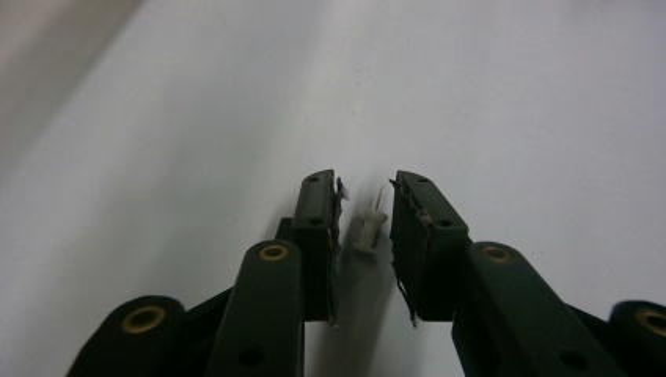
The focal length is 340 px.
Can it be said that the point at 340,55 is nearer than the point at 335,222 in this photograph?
No

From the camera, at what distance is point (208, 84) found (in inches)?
5.09

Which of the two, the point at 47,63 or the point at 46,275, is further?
the point at 47,63

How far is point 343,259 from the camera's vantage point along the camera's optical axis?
0.108 m

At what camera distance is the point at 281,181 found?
11.7 cm

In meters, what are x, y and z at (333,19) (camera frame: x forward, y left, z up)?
(0.148, 0.000, 0.074)

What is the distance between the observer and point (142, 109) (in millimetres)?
123

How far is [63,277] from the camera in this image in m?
0.099

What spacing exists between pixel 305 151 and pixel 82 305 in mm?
82

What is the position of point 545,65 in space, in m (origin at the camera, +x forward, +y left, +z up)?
(0.149, -0.094, 0.055)

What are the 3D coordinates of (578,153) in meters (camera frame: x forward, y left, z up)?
(0.133, -0.097, 0.014)

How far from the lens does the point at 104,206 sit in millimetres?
108

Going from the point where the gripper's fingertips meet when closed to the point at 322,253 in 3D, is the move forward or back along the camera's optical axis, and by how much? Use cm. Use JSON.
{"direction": "back", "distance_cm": 4.1}

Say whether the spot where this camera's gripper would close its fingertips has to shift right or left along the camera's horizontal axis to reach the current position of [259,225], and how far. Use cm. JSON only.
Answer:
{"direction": "left", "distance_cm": 3.3}

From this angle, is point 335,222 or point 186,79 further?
point 186,79

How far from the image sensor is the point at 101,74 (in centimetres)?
12.7

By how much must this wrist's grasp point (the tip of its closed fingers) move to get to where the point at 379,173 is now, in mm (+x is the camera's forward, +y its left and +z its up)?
(8, -7, 13)

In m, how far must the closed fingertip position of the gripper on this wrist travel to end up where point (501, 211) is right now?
0.051

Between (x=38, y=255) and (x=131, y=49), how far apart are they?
0.081m

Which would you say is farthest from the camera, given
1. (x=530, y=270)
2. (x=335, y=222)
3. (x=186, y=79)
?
(x=186, y=79)

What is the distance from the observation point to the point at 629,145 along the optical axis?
13.7cm

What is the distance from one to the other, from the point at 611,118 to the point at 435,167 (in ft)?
0.274

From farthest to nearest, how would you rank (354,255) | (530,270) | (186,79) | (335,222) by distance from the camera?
1. (186,79)
2. (354,255)
3. (335,222)
4. (530,270)

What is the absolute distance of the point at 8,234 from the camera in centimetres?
10.2

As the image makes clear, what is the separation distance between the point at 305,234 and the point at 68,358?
0.256 ft

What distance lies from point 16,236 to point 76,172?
2.5 cm

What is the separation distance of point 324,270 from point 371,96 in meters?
0.083
